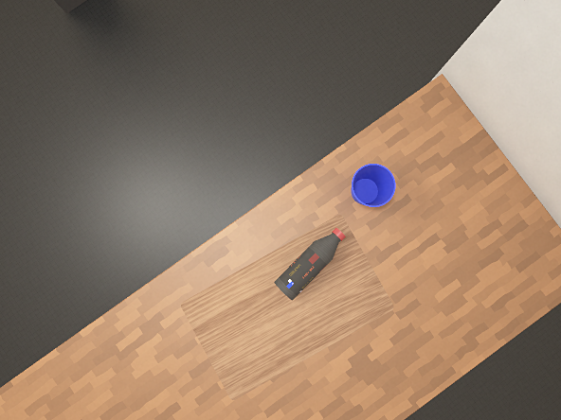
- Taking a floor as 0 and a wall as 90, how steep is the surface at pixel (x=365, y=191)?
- 0 deg.
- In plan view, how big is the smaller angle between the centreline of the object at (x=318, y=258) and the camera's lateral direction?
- 45 deg.
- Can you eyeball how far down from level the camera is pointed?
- 85 deg.
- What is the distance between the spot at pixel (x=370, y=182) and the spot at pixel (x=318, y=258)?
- 21.9 centimeters.
